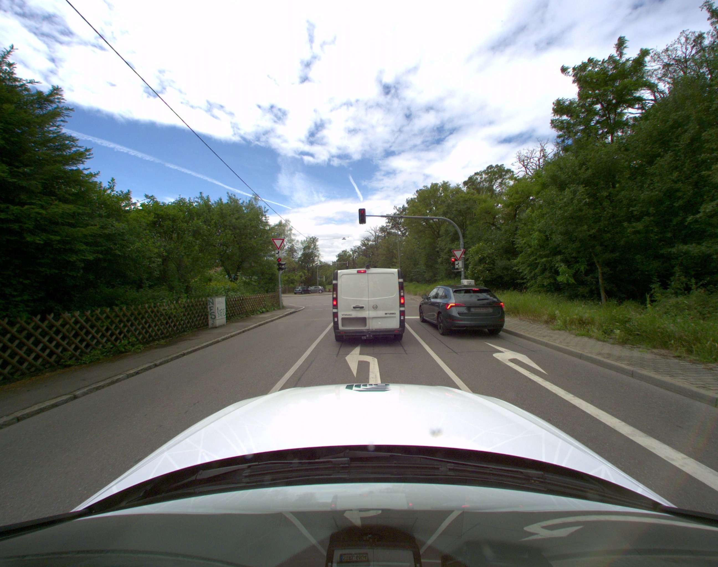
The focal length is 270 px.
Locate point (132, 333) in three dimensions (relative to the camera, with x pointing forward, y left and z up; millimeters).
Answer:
(6723, 5793, -1275)

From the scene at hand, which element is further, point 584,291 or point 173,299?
point 584,291

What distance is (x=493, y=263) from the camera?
20947 millimetres

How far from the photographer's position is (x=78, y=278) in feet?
19.0

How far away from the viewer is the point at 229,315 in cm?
1136

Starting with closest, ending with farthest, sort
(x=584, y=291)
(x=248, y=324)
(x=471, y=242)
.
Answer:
(x=248, y=324) → (x=584, y=291) → (x=471, y=242)

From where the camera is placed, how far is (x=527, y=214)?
16.8m

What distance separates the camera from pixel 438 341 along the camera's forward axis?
280 inches

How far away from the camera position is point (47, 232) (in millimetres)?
4655

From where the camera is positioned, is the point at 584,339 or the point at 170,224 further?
the point at 170,224

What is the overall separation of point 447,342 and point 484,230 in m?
21.2

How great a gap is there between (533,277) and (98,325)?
19.2 meters

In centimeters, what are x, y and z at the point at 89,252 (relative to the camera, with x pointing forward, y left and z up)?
(548, 561, 60)

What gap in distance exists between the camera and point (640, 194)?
987cm

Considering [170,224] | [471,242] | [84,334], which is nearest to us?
[84,334]

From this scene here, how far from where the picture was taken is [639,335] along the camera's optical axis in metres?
5.74

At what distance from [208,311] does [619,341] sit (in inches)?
471

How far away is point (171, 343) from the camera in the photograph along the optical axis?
756cm

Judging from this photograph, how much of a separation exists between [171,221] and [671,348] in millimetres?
13034

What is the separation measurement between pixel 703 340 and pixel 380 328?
5.80m

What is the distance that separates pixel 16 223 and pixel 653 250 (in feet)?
58.8

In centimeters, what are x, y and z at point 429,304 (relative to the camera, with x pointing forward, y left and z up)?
(931, -226, -77)

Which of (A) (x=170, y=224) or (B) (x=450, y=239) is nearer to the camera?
(A) (x=170, y=224)
